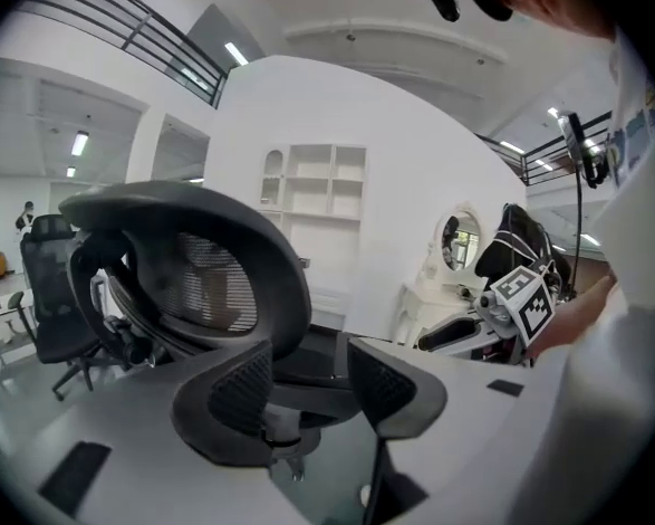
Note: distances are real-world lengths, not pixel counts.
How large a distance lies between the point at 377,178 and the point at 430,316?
1246 mm

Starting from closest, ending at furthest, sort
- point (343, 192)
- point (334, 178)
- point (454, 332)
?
point (454, 332) < point (334, 178) < point (343, 192)

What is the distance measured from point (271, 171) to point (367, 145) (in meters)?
0.907

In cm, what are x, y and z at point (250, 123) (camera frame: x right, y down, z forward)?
(-91.2, -170.4, 156.1)

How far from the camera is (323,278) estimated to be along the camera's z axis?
1675 mm

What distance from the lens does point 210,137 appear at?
169.1 centimetres

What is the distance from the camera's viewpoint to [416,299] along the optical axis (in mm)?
1213

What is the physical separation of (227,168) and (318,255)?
5.247 feet

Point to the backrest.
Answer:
(199, 267)

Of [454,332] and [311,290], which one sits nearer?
[454,332]

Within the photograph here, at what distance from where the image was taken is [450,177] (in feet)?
4.283

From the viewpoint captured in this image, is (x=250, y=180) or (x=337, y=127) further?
(x=250, y=180)

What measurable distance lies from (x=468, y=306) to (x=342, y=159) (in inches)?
64.74

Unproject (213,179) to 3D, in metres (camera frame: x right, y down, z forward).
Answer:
(-1.476, -1.093, 1.777)

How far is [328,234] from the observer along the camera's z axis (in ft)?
5.255

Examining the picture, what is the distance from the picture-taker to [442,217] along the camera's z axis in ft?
4.525

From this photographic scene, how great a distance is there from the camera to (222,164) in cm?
172.1

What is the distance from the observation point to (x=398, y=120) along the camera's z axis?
1290 millimetres
